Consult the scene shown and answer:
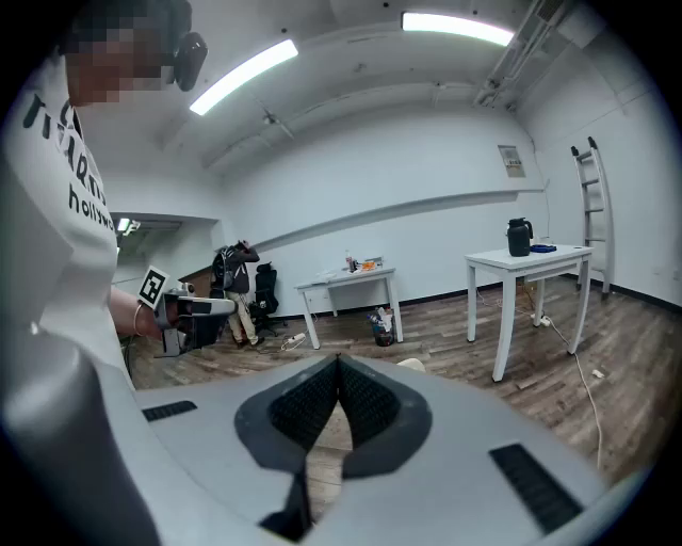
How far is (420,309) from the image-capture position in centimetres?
207.3

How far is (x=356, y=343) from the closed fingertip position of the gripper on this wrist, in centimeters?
170.8

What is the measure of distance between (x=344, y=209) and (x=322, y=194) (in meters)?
0.410

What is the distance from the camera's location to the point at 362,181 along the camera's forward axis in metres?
2.050

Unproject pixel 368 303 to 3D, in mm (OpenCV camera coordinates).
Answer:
(456, 422, 2463)

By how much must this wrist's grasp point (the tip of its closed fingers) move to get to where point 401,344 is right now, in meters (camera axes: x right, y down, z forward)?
(0.616, 0.617, 1.343)

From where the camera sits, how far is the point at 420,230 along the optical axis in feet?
6.910

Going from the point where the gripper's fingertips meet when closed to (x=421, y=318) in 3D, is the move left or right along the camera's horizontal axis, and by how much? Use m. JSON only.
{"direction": "right", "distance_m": 1.031}

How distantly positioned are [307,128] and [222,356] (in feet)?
12.014

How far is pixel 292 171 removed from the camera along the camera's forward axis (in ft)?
7.308

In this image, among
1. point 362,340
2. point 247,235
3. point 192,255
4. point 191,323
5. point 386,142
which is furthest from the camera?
point 192,255

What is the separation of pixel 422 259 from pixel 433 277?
318 mm

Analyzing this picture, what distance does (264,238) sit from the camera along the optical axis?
2538mm

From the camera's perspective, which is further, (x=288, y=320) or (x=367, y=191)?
(x=288, y=320)

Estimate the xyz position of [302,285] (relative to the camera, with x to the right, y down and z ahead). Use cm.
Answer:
(-36.8, 9.0, 159.0)

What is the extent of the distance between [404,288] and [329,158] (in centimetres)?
223.3

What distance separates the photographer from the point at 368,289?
2.421m

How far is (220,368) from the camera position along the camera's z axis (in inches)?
60.11

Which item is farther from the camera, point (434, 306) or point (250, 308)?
point (250, 308)

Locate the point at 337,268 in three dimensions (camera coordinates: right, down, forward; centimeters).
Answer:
(-2.4, -12.4, 245.8)

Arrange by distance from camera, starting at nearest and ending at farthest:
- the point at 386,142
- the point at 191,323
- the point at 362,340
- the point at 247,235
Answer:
the point at 191,323, the point at 362,340, the point at 386,142, the point at 247,235

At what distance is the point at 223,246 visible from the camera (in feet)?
8.371

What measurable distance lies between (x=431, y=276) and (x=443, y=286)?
25.7 cm

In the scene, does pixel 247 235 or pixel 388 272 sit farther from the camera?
pixel 247 235

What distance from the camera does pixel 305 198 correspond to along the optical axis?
2.273m

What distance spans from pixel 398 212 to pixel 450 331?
166.0 centimetres

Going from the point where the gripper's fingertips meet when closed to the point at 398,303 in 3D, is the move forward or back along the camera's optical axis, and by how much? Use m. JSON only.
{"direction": "forward", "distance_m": 1.326}
